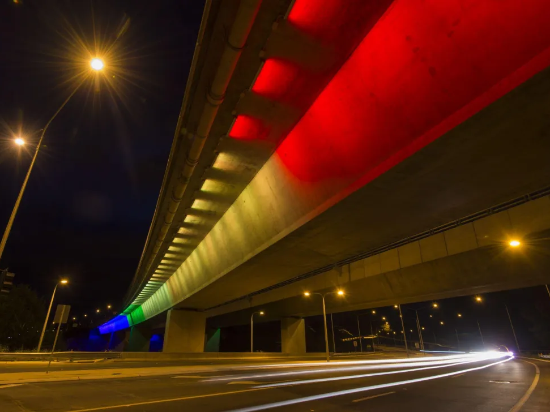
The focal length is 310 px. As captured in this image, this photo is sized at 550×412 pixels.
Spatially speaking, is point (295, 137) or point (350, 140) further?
point (295, 137)

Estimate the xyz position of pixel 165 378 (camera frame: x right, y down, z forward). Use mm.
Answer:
(-5114, 7996, 13725)

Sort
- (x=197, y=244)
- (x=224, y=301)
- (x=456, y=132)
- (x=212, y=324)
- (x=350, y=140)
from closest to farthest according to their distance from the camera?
1. (x=456, y=132)
2. (x=350, y=140)
3. (x=197, y=244)
4. (x=224, y=301)
5. (x=212, y=324)

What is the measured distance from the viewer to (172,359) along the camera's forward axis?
2635cm

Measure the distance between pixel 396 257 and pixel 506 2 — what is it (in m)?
15.3

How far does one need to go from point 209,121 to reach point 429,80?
4971 millimetres

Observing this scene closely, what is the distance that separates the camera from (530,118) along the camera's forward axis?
5667mm

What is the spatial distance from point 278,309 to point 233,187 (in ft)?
93.4

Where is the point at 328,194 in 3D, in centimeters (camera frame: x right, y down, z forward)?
(148, -31, 879)

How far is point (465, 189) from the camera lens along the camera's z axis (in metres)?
8.11

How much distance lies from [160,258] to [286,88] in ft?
61.0

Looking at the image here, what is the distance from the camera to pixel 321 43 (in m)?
6.54

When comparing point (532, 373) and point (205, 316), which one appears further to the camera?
point (205, 316)

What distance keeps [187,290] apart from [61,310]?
9928 millimetres

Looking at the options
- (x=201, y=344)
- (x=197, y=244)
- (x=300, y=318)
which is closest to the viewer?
(x=197, y=244)

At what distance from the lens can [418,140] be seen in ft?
21.0

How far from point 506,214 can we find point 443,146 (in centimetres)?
964

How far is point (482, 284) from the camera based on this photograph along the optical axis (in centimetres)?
2067

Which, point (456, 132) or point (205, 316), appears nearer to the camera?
point (456, 132)

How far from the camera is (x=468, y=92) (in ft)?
18.4

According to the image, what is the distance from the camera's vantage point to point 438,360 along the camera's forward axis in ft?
135

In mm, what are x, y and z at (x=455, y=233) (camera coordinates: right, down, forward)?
(8625, 1327, 15483)

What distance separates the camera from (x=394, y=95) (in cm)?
648
